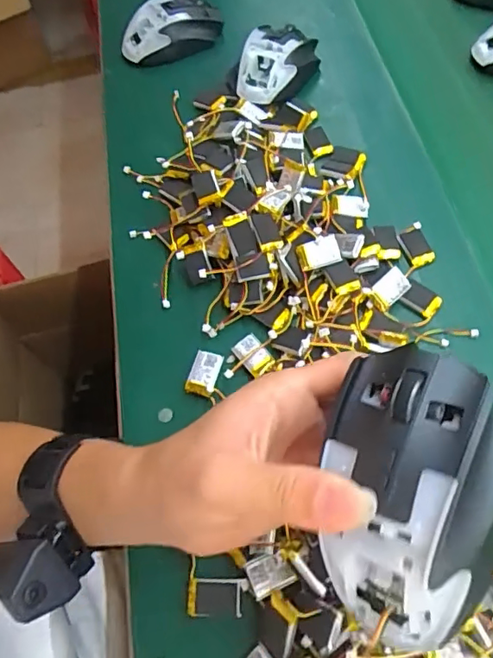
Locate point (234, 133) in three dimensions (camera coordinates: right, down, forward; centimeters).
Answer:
(-1.1, -17.8, 46.7)

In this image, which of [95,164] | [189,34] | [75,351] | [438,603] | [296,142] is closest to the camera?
[438,603]

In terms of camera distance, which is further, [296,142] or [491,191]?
[491,191]

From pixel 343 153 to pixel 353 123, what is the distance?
0.035 meters

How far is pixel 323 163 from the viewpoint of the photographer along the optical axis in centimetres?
48.6

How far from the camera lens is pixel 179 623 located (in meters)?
0.341

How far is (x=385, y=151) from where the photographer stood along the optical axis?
0.488 metres

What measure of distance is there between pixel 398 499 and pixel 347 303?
22.2 cm

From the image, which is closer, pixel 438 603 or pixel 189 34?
pixel 438 603

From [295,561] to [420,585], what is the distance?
0.461ft

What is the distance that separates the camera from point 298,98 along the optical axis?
1.716 feet

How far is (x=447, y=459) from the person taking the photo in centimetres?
19.7

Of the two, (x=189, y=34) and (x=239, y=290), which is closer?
(x=239, y=290)

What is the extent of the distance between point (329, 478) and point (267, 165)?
1.093 ft

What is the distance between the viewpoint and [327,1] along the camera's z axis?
59.0 cm

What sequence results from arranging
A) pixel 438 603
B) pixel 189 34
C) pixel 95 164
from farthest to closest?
pixel 95 164 > pixel 189 34 > pixel 438 603

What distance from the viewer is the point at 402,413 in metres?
0.205

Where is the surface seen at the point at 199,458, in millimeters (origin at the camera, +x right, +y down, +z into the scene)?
(-19, 53, 229)

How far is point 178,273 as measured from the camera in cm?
44.3

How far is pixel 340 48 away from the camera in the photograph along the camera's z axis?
595 millimetres

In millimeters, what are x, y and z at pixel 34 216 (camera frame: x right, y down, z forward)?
(-570, -308, 1434)

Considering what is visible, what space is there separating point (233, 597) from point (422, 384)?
206 millimetres
